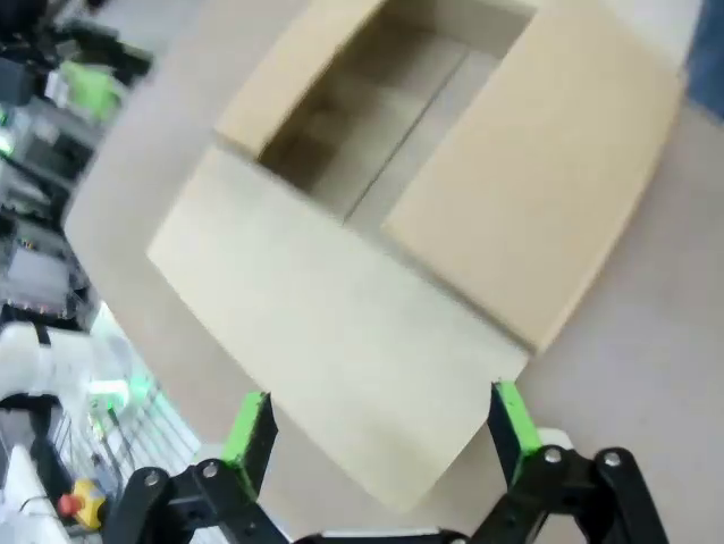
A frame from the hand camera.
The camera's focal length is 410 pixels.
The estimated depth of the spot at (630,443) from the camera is 27.0 cm.
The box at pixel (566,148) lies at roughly 23.1 cm from the camera.
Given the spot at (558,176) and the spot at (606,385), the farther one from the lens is the spot at (606,385).
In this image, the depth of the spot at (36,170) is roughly 135.4 cm.
